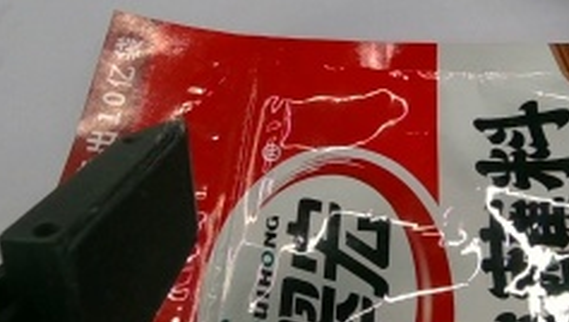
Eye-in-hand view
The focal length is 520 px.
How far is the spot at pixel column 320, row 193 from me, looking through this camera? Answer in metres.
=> 0.147 m.
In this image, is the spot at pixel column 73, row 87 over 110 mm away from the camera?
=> Yes.
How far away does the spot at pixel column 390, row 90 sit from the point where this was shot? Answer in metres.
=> 0.156 m.
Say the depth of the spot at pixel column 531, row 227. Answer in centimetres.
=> 12.9 cm.
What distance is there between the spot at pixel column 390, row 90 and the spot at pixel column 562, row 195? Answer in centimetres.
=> 5.8 cm.
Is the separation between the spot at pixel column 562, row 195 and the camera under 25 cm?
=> Yes.
